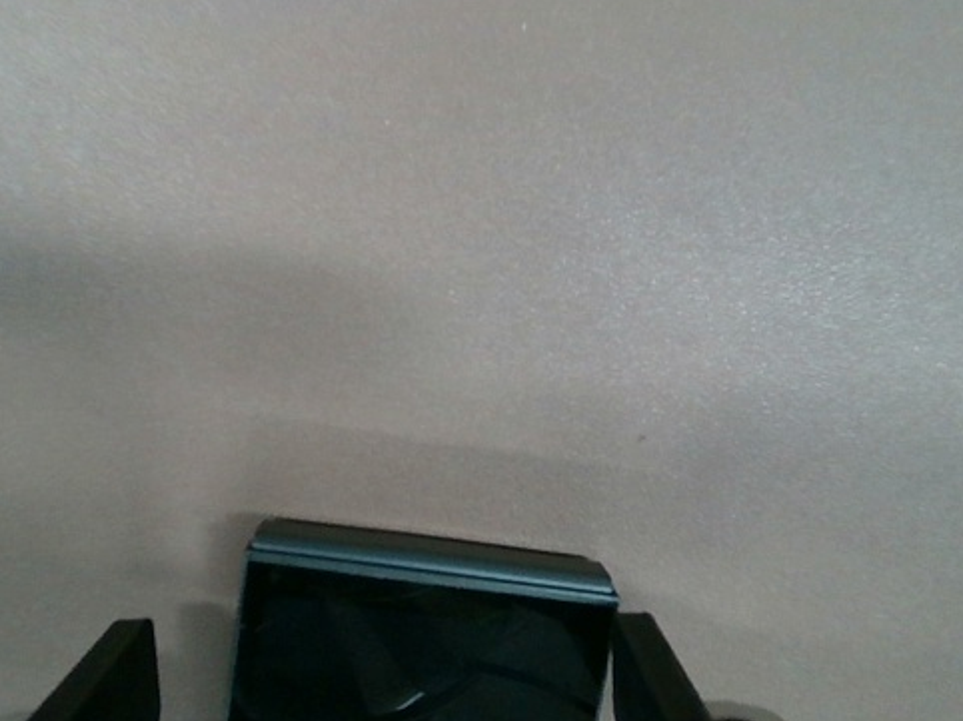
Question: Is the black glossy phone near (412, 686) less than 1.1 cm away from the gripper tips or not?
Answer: No

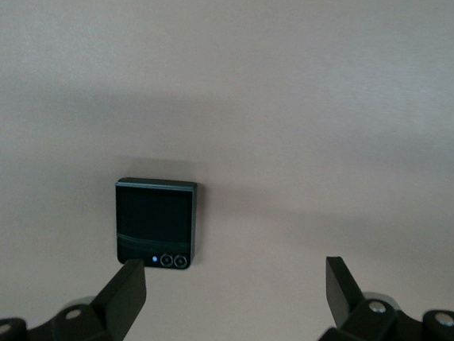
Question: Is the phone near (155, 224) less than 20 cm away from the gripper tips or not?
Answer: Yes

